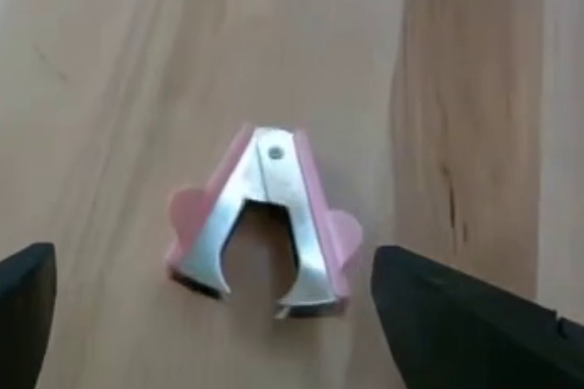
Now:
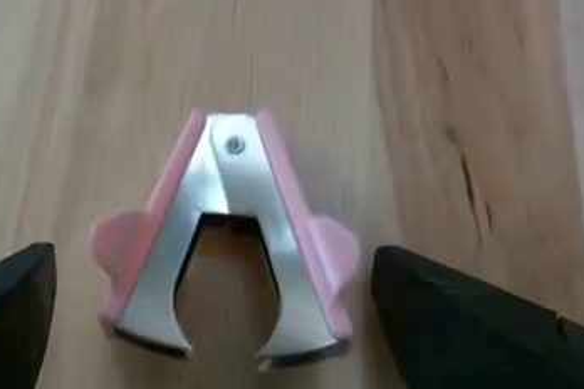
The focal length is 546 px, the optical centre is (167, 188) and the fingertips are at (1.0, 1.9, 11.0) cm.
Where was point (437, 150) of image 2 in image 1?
[431, 178]
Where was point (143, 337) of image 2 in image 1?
[194, 280]
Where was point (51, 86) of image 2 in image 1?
[132, 88]
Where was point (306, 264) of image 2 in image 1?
[320, 243]
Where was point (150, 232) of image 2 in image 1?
[206, 206]
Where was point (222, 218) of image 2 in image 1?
[261, 204]
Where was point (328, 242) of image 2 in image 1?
[339, 229]
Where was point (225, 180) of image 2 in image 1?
[266, 177]
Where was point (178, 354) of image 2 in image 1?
[216, 296]
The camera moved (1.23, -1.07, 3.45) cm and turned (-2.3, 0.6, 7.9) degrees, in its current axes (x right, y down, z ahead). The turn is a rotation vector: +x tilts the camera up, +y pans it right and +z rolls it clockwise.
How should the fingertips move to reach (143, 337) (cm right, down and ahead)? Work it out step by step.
Same point in image 1: (194, 280)
Lens distortion: small
Corrected for the turn = (194, 280) rotated by (2.3, -0.6, -7.9) degrees = (199, 253)
Disparity in y = 253 - 337 = -84 px
Pixels from centre = 253 - 188 = 65 px
Depth = (focal length * move down - pixels from centre * move ahead) / disparity = (546 * (-1.07) - 65 * 3.45) / (-84) = (-584.22 - 224.25) / (-84) = -808.47 / (-84) = 9.6 cm
Right of the camera = (x - centre x) * depth / focal length = (143 - 167) * 9.6 / 546 = -0.4 cm
Down from the camera = (y - centre y) * depth / focal length = (337 - 188) * 9.6 / 546 = 2.6 cm
From the fingertips = (right, down, depth) - fingertips = (-0.4, 2.6, 9.6) - (1.0, 1.9, 11.0) = (-1.4, 0.7, -1.4) cm
Is that point where the fingertips would close? yes
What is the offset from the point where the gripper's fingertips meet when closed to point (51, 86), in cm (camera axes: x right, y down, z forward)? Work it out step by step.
Same point in image 1: (132, 88)
Lens distortion: small
Corrected for the turn = (132, 88) rotated by (2.3, -0.6, -7.9) degrees = (111, 71)
Disparity in x = 111 - 51 = 60 px
Pixels from centre = 111 - 167 = -56 px
Depth = (focal length * move right - pixels from centre * move ahead) / disparity = (546 * 1.23 - (-56) * 3.45) / 60 = (671.58 - (-193.2)) / 60 = 864.78 / 60 = 14.4 cm
Right of the camera = (x - centre x) * depth / focal length = (51 - 167) * 14.4 / 546 = -3.1 cm
Down from the camera = (y - centre y) * depth / focal length = (86 - 188) * 14.4 / 546 = -2.7 cm
From the fingertips = (right, down, depth) - fingertips = (-3.1, -2.7, 14.4) - (1.0, 1.9, 11.0) = (-4.1, -4.6, 3.4) cm
Is that point where the fingertips would close? no
